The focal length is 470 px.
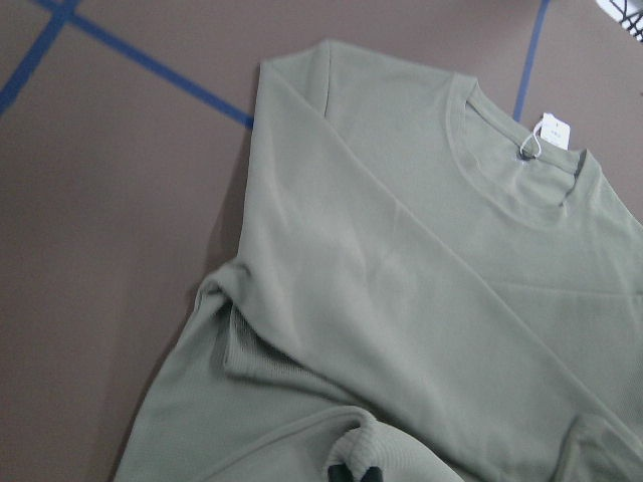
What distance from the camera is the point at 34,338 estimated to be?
0.951 feet

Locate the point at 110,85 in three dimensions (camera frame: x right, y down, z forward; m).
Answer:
(-0.153, -0.114, 0.336)

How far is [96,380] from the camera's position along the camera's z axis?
30.0 cm

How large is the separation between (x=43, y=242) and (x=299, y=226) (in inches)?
7.01

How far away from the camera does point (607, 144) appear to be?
1.842 feet

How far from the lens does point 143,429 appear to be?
304 mm

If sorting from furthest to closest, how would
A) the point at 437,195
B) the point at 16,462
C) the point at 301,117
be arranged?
1. the point at 437,195
2. the point at 301,117
3. the point at 16,462

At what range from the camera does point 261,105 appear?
38.4cm

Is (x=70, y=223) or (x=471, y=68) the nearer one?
(x=70, y=223)

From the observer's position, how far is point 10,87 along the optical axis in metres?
0.31

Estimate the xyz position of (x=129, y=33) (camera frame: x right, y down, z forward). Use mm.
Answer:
(-145, -158, 350)

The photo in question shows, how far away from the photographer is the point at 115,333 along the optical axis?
0.31 m

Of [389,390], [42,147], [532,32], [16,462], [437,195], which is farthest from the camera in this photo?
[532,32]

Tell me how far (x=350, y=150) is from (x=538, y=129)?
0.24 meters

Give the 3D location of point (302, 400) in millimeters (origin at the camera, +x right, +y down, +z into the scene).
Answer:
(-14, 117, 349)

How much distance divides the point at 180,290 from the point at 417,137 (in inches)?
10.20

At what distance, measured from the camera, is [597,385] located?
0.47 metres

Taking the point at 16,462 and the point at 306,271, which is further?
the point at 306,271

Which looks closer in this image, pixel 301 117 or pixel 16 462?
pixel 16 462

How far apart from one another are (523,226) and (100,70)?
405 mm

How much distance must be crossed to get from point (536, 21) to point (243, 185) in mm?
423

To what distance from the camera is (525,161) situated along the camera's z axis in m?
0.50

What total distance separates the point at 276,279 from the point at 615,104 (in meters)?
0.50
